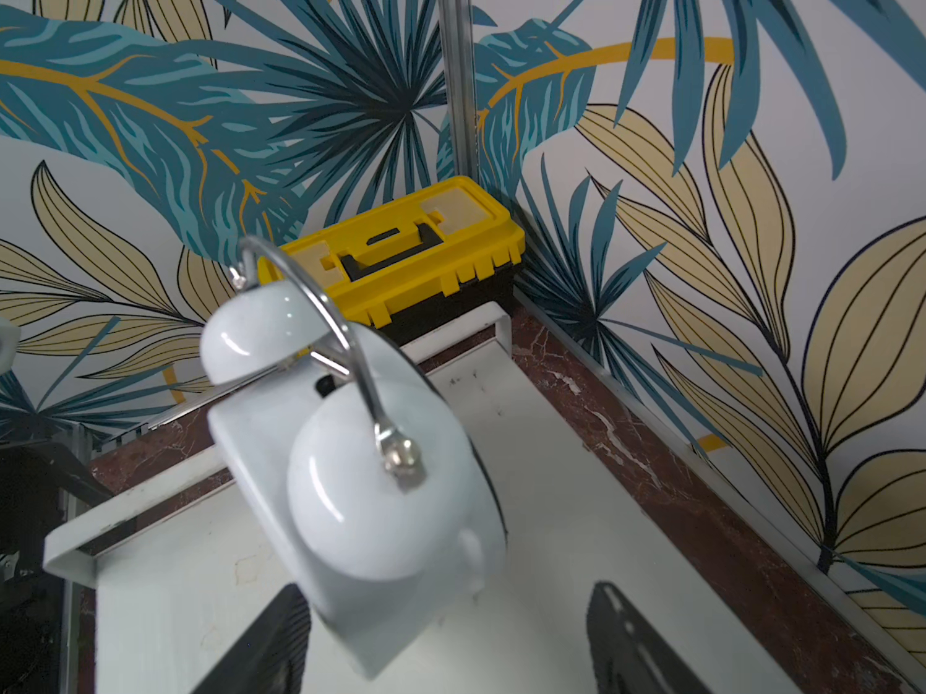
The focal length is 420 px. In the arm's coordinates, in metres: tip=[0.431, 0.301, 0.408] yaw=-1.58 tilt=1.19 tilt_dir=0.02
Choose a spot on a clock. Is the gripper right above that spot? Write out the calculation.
Clock: at (368, 489)
Where the gripper would land: (458, 653)
Error right in the picture ≈ -0.014 m
Error up in the picture ≈ 0.012 m
Picture right, in the arm's axes = (cos(yaw), sin(yaw)) = (cos(-1.58), sin(-1.58)) = (-0.009, -1.000)
Picture up, in the arm's axes = (-sin(yaw), cos(yaw)) = (1.000, -0.009)
Move = error right × picture right + error up × picture up = -0.014 × (-0.009, -1.000) + 0.012 × (1.000, -0.009) = (0.012, 0.014) m
Goal = tip + move = (0.431, 0.301) + (0.012, 0.014) = (0.443, 0.315) m
Distance to move = √(0.012² + 0.014²) = 0.018 m
Lined up (within 0.02 m)? 0.018 < 0.02, so yes
